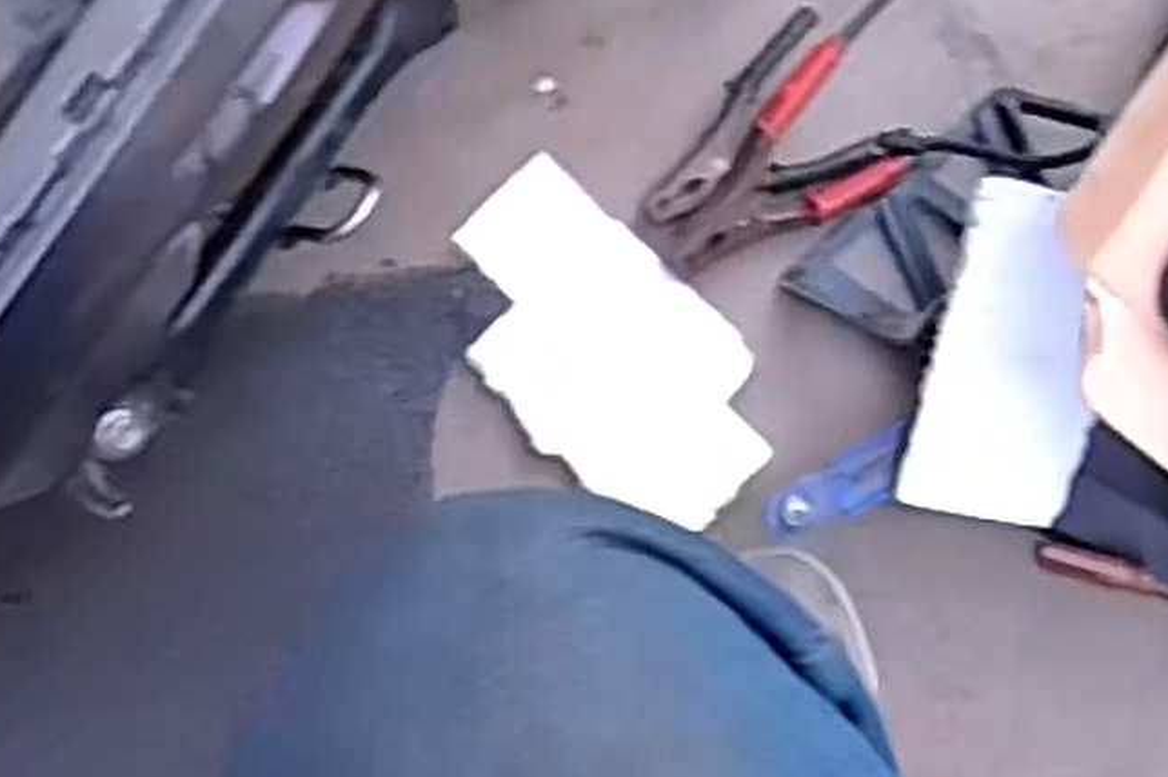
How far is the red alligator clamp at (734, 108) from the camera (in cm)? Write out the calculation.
Opposite edges: (816, 12), (656, 229)
True span ≈ 14.9 cm
Span in pixels = √((816 - 656)² + (229 - 12)²) = 270 px
Focal length ≈ 1400 px
Depth = focal length × true span / span in pixels = 1400 × 14.9 / 270 = 77.3 cm
